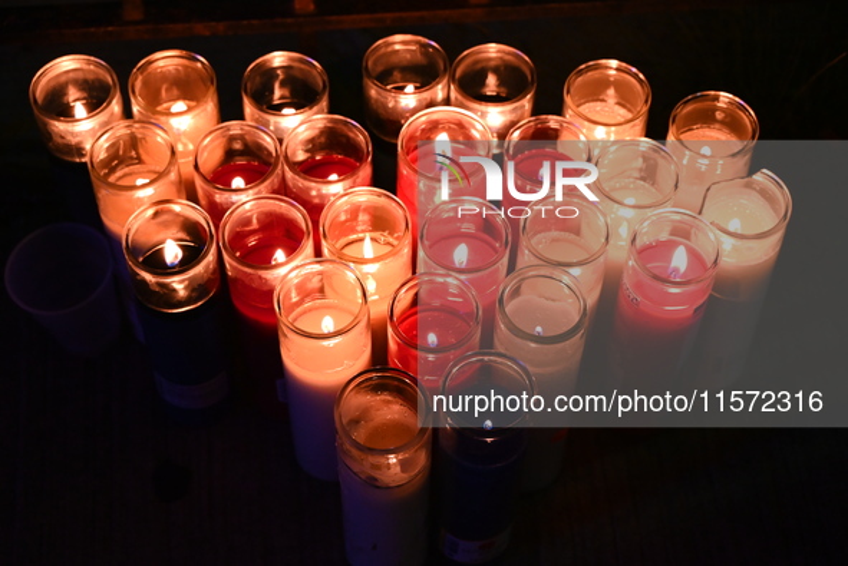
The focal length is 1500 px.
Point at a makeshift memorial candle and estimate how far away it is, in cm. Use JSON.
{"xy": [544, 351], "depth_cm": 100.6}
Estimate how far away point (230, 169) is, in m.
1.13
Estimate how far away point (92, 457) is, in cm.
112.5
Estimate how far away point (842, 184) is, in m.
1.25
